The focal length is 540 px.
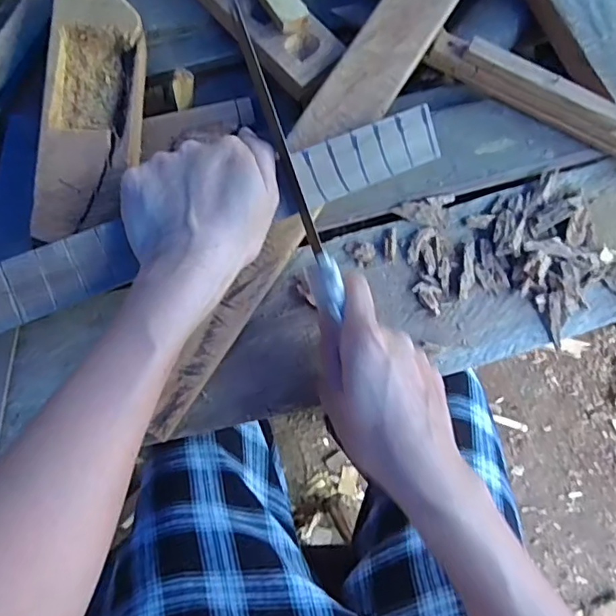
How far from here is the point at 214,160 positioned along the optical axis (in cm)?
31.6

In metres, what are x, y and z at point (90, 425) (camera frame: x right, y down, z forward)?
(-0.099, 0.053, 0.242)

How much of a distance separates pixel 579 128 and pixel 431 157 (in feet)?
0.421

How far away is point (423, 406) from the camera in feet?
1.067

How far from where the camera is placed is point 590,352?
1.124 meters

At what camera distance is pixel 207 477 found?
477mm

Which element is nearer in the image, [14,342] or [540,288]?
[14,342]

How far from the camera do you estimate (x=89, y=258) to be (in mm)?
320

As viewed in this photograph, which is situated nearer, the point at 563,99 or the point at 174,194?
the point at 174,194

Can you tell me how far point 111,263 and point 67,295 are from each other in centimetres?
3.2

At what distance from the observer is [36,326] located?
38.1cm

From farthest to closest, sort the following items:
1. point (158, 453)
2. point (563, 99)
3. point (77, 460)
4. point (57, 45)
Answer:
1. point (158, 453)
2. point (563, 99)
3. point (57, 45)
4. point (77, 460)

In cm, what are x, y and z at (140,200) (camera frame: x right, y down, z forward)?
(-10.1, -6.4, 31.0)

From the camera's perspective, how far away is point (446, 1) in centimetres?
39.6

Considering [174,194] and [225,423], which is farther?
[225,423]

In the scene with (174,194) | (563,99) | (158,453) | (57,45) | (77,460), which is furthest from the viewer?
(158,453)

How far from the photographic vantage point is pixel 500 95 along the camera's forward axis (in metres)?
0.422

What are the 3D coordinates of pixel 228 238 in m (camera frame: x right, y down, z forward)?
(-0.046, -0.040, 0.304)

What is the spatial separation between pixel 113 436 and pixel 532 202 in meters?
0.343

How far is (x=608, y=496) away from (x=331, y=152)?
1.007 metres

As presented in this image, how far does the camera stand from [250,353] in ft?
1.307

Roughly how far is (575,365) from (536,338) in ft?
2.587

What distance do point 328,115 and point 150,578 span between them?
14.80 inches
